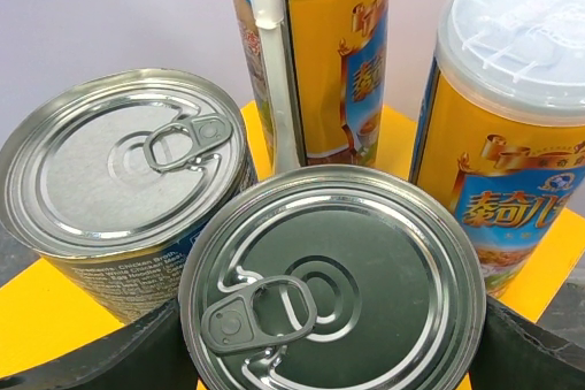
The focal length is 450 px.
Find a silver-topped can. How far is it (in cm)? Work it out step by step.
Pixel: (112, 178)
Edge pixels: (54, 264), (200, 78)
Apparent size = √((200 - 54)² + (264 - 78)²) = 236 px
Real size ≈ 8.4 cm
Depth = focal length × real size / apparent size = 450 × 8.4 / 236 = 16.0 cm
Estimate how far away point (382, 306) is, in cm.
12.0
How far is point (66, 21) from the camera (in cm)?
42.3
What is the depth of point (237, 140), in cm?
15.6
